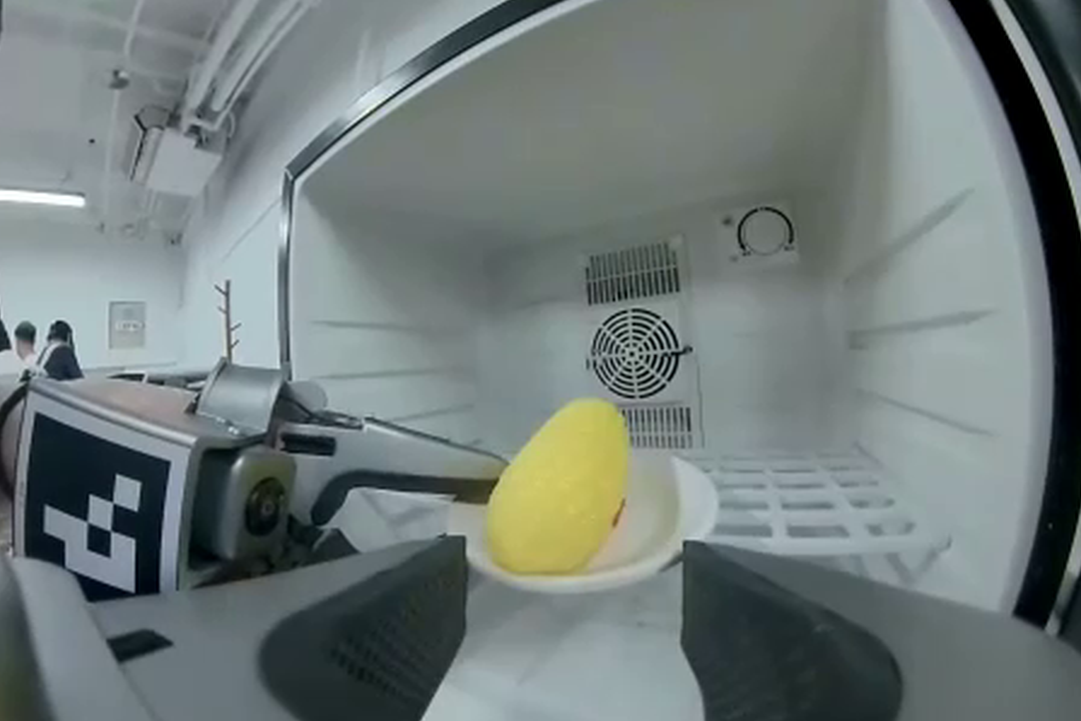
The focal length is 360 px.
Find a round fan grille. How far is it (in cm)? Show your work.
Pixel: (638, 350)
Opposite edges: (602, 321), (667, 386)
Apparent span = sqrt((667 - 602)**2 + (386 - 321)**2) = 92 px
Actual span ~ 8.2 cm
Distance from the camera = focal length * actual span / apparent span = 360 * 8.2 / 92 = 32.1 cm
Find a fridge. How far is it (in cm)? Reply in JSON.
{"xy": [773, 104], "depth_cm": 16.9}
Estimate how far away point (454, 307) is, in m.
0.359
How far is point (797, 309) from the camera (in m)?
0.262
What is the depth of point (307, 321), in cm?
22.8
